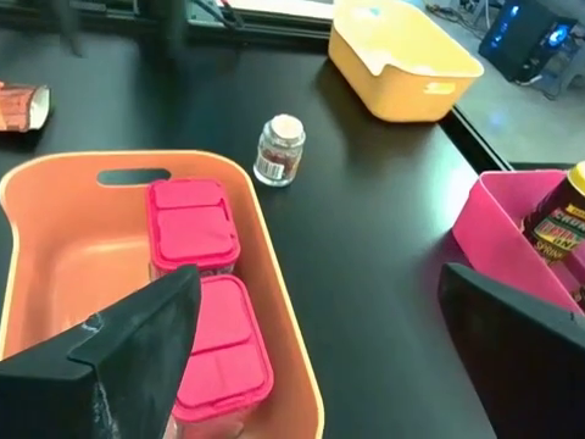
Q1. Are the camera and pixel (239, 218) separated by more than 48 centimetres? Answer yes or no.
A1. No

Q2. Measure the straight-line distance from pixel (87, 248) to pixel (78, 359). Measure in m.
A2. Looks like 0.250 metres.

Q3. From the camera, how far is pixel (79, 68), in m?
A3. It's about 0.431 metres away.

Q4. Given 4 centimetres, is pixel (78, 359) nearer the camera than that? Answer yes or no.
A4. No

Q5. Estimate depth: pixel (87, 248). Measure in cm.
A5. About 28.1 centimetres.

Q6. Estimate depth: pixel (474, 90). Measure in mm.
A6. About 2685 millimetres from the camera.

